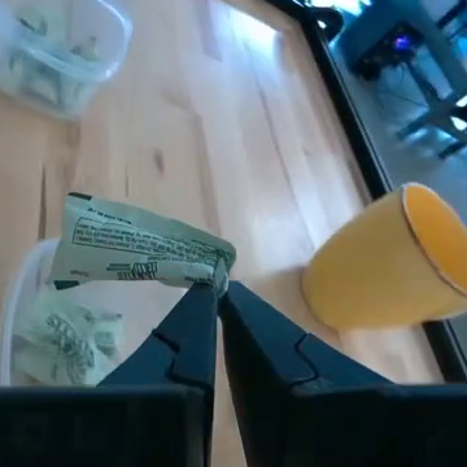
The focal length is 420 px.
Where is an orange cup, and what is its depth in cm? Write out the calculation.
Pixel: (398, 271)
Opposite edges: (358, 215), (420, 322)
Size in the image = √((420 - 358)² + (322 - 215)²) = 124 px
True size ≈ 7.9 cm
Depth = focal length · true size / size in the image = 420 · 7.9 / 124 = 26.8 cm
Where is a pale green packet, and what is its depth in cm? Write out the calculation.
Pixel: (125, 244)
Opposite edges: (61, 239), (228, 274)
Size in the image = √((228 - 61)² + (274 - 239)²) = 171 px
True size ≈ 4.6 cm
Depth = focal length · true size / size in the image = 420 · 4.6 / 171 = 11.3 cm
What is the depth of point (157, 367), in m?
0.063
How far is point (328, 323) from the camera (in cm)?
31.8
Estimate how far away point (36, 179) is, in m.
0.249
